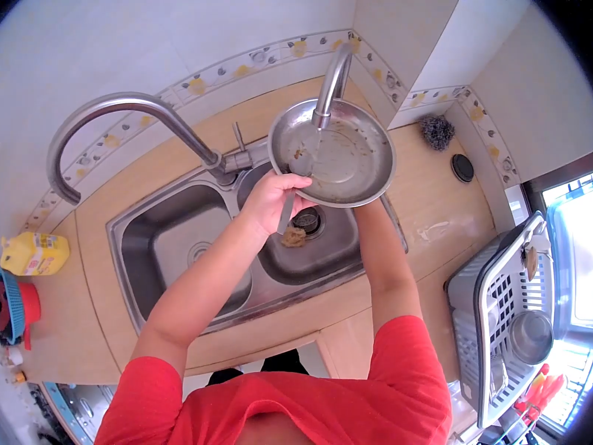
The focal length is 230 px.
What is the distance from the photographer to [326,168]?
36.6cm

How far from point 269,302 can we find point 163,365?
0.292 metres

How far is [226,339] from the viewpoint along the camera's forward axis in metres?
0.437

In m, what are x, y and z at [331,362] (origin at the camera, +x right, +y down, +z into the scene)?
(0.083, 0.302, 0.424)

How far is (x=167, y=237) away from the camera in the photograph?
2.014 feet

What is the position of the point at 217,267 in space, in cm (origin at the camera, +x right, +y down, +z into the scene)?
(-10.4, 5.9, 28.2)

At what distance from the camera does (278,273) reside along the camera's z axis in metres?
0.583

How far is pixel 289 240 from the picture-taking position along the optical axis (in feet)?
1.967

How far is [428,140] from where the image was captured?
47.2cm

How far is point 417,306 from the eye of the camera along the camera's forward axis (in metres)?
0.296

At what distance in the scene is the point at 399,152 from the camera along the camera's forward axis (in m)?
0.518

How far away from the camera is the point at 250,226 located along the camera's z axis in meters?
0.295

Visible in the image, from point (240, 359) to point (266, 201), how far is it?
368 millimetres

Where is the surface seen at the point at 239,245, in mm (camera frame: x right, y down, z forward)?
(-75, 30, 294)
